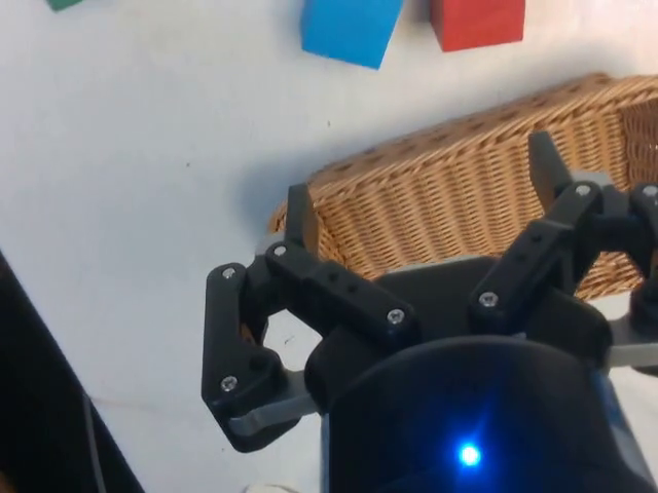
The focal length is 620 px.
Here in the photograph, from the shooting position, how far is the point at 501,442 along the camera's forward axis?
10.2 cm

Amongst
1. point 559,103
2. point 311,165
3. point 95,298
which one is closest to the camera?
point 559,103

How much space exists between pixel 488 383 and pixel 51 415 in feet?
2.595

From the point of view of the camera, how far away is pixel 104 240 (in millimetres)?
534

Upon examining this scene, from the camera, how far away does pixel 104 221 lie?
520mm

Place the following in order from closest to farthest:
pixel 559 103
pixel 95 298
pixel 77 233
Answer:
pixel 559 103 < pixel 77 233 < pixel 95 298

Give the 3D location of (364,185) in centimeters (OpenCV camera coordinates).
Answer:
(2.3, -4.9, 42.6)

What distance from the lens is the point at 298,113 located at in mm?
461

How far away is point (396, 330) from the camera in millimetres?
134

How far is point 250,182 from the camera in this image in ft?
1.639

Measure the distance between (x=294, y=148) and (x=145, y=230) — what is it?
0.491 feet

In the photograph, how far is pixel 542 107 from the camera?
42.3 cm

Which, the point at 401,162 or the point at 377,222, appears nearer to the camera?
the point at 401,162

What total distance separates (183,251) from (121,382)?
20.4cm

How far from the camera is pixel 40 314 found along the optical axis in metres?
0.590

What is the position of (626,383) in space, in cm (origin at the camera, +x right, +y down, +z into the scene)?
(32.5, 13.9, 69.4)

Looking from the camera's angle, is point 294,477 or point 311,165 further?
point 294,477

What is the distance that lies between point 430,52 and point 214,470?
1.914ft

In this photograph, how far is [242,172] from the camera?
49.3 cm

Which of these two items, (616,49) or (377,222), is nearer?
(616,49)

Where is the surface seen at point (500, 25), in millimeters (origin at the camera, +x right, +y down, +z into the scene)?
(99, -137, 371)

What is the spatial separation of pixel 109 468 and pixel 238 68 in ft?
1.825

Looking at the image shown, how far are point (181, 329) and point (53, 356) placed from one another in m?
0.137
